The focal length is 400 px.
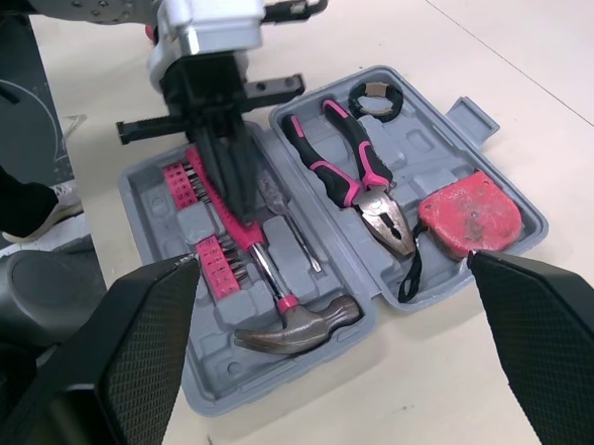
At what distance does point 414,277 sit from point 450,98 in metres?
0.180

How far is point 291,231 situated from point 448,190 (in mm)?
110

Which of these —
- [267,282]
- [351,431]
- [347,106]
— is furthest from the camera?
[347,106]

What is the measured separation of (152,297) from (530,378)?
7.3 centimetres

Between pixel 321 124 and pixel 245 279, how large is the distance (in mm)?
146

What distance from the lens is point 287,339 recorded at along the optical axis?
229 mm

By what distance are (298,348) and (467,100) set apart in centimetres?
21.3

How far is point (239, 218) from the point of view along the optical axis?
263 mm

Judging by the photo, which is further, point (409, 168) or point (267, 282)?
point (409, 168)

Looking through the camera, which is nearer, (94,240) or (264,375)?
(264,375)

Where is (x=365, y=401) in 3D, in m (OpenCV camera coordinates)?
(0.038, 0.100, 0.221)

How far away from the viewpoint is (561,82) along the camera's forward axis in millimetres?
342

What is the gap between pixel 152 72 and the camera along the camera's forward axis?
23.8 centimetres

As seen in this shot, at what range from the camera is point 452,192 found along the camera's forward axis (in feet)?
0.880

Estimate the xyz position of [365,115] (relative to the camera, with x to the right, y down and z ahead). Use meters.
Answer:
(0.056, -0.087, 0.323)

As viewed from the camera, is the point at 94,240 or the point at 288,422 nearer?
the point at 288,422

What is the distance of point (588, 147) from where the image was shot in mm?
301

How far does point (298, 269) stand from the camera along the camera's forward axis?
0.253 metres

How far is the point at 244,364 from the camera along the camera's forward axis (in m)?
0.231

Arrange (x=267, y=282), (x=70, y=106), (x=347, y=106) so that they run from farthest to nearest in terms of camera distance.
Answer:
(x=70, y=106) → (x=347, y=106) → (x=267, y=282)

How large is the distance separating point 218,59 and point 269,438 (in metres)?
0.215

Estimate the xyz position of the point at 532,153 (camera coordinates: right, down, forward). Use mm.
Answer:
(180, -53, 302)

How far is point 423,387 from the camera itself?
22.2cm
